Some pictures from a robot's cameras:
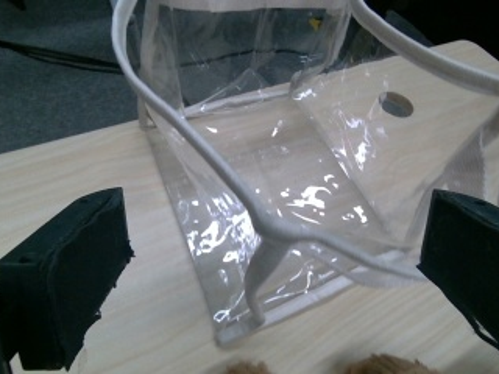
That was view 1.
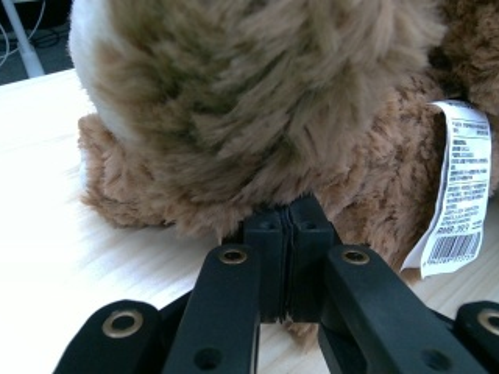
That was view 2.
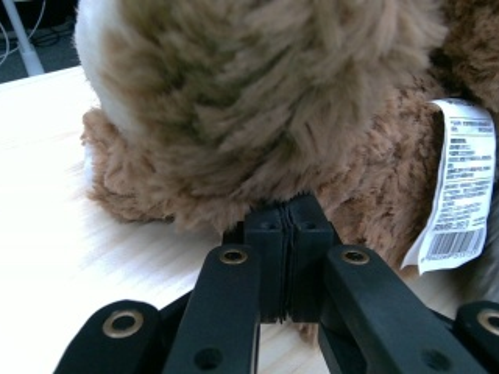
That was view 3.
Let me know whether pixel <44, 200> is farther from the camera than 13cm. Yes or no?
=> Yes
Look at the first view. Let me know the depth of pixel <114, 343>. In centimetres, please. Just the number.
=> 26.0
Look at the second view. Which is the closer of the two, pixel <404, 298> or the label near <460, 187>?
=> pixel <404, 298>
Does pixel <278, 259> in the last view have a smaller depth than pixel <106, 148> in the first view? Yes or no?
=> Yes
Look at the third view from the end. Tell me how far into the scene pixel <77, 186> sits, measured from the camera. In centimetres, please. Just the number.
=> 32.9
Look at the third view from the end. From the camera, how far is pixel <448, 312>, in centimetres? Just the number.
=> 31.3
